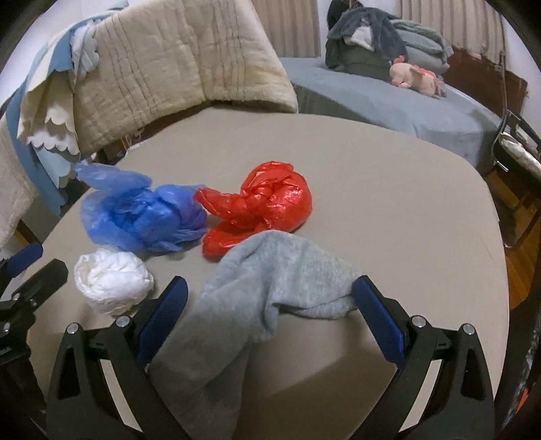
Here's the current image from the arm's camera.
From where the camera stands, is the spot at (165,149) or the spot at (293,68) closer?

The spot at (165,149) sits closer.

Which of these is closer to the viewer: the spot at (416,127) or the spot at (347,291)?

Going with the spot at (347,291).

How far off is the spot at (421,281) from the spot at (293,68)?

Roughly 1309 mm.

